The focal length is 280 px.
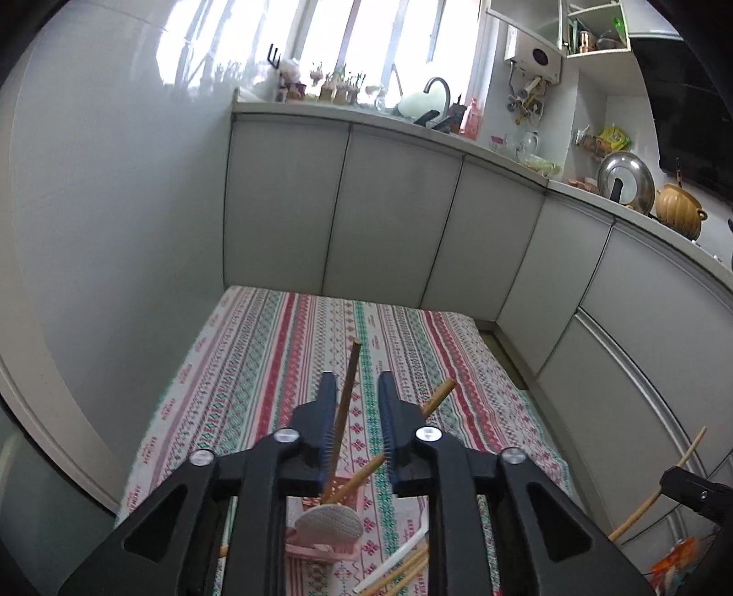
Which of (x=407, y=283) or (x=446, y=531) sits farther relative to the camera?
(x=407, y=283)

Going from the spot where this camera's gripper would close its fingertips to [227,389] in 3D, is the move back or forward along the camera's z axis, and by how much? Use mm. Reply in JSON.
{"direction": "forward", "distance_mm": 235}

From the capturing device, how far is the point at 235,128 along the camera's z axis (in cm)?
73.7

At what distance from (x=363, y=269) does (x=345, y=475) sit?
2.745 ft

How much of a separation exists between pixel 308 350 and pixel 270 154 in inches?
27.60

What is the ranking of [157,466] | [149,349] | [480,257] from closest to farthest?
[157,466] < [149,349] < [480,257]

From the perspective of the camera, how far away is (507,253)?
1043 millimetres

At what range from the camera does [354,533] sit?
152 millimetres

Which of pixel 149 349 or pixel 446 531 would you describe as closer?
pixel 446 531

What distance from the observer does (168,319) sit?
0.622 m

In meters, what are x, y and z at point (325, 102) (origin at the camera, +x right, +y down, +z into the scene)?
(-0.167, -1.069, 1.157)

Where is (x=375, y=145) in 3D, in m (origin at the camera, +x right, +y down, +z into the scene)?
(0.058, -0.540, 0.814)

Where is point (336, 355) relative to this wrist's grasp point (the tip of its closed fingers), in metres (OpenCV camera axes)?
(-0.038, 0.045, 0.353)

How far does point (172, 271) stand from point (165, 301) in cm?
8.2

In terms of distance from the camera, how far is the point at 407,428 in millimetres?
83

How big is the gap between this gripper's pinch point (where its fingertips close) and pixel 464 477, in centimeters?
7.7

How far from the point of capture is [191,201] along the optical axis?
0.634 metres

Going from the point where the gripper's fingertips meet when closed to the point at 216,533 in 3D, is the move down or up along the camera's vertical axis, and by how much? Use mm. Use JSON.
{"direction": "down", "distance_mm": 23}

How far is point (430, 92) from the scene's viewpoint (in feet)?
3.073

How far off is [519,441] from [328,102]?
5.129ft

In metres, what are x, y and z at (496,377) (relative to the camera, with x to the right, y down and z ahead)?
(0.277, 0.135, 0.507)

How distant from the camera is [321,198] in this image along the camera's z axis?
35.44 inches

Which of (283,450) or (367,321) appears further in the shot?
(367,321)

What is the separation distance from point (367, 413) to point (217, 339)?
0.281m

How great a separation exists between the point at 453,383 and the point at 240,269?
1.004 meters

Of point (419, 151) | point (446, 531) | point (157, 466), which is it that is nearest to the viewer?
point (446, 531)

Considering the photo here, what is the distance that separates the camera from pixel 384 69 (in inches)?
44.25
